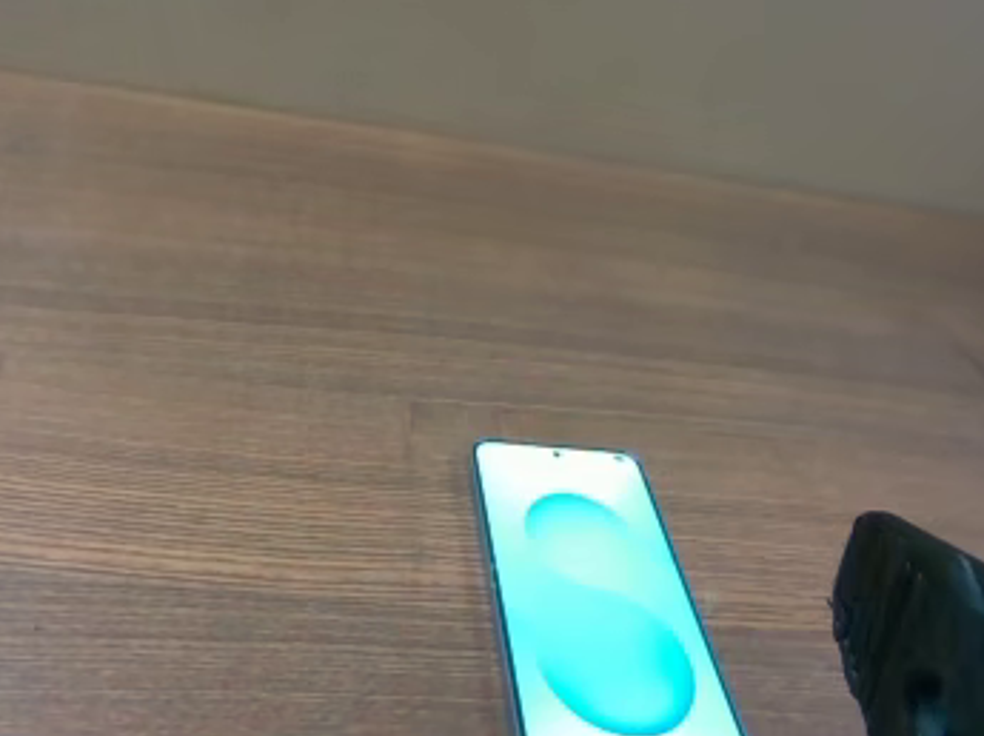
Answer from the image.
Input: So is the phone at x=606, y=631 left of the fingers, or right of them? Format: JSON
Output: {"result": "right"}
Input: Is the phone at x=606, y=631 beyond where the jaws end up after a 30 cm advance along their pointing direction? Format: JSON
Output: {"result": false}
